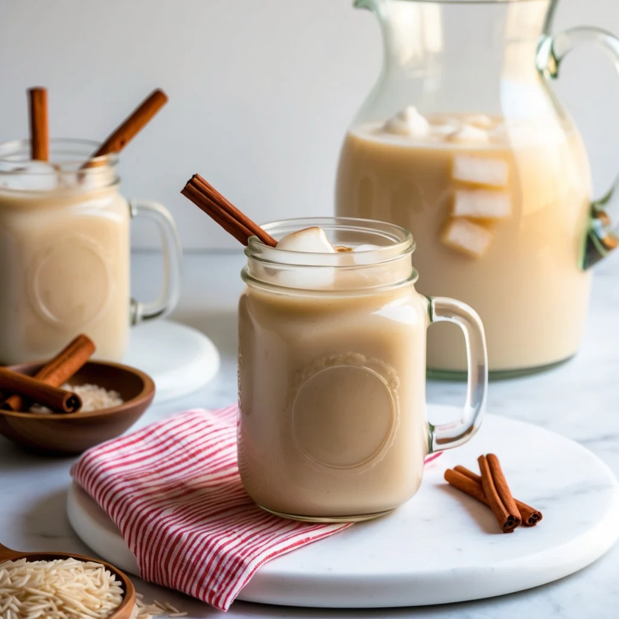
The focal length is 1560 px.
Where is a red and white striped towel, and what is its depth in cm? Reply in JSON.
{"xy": [190, 505], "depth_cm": 71.6}
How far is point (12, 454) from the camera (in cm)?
82.7
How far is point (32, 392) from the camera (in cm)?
81.5
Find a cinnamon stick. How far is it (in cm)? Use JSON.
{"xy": [224, 211], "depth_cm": 69.4}
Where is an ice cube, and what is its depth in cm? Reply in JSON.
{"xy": [315, 262], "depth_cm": 67.6}
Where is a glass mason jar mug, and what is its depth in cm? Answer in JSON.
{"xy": [341, 374], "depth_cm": 67.6}
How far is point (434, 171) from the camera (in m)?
0.890
